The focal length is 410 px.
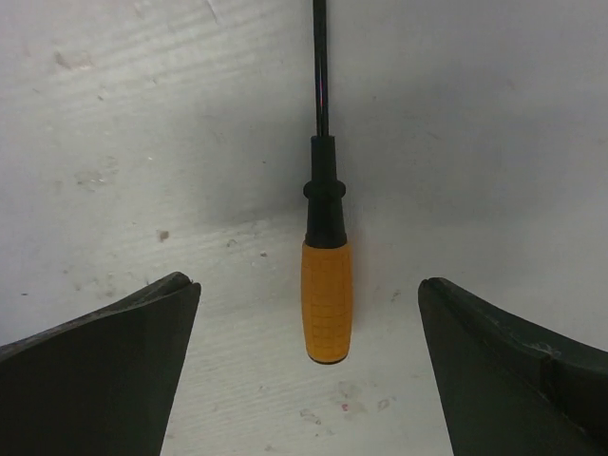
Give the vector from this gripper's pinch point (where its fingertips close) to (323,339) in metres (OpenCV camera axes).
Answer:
(0.007, 0.028, 0.021)

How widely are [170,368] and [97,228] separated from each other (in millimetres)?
81

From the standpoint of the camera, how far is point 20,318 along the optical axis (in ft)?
0.634

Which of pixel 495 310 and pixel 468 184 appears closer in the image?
pixel 495 310

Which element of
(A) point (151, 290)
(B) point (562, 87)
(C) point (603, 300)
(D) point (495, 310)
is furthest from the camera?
(C) point (603, 300)

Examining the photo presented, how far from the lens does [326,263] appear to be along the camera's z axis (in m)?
0.160

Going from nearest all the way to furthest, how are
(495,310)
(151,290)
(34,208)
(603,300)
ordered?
(495,310), (151,290), (34,208), (603,300)

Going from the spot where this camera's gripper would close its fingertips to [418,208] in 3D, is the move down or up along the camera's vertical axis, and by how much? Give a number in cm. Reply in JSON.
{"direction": "up", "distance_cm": 2.6}

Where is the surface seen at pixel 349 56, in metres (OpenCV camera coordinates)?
(0.016, -0.060, 0.144)

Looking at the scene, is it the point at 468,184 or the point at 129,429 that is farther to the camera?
the point at 468,184

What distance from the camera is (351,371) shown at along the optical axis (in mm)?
209

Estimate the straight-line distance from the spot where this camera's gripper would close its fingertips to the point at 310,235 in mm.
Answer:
19

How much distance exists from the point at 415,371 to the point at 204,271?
118mm

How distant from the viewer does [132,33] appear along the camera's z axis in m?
0.141

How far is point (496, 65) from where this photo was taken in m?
0.145

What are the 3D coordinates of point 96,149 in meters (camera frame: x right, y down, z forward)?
(-0.079, -0.030, 0.159)

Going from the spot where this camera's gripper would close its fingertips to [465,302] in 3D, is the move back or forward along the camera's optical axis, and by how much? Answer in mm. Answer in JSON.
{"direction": "back", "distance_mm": 43}

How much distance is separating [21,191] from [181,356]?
98 mm

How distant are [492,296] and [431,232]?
0.047 m

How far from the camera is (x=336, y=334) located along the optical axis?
0.171m

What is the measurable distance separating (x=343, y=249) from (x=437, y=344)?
0.173ft

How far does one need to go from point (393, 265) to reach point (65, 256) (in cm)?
14.3

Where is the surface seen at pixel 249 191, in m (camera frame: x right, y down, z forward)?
(-0.022, -0.015, 0.166)

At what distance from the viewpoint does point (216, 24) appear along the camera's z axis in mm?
140

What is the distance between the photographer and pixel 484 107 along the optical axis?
0.498ft

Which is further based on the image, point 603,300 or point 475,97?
point 603,300

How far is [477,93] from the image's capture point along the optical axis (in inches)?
5.89
